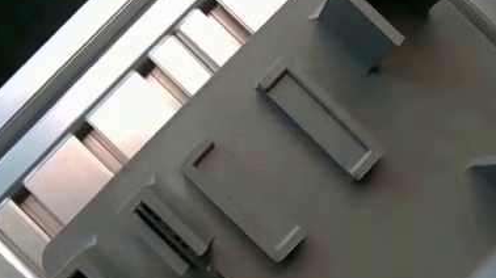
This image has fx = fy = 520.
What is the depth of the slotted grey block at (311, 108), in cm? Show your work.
True size ~ 5.8 cm
Edge pixels: (270, 71), (373, 166)
Size in the image = sqrt((373 - 270)**2 + (166 - 71)**2) = 140 px
Distance from the camera = focal length * true size / size in the image = 520 * 5.8 / 140 = 21.5 cm
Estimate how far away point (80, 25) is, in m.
0.23
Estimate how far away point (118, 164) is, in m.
0.23
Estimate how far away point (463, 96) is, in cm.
22.6
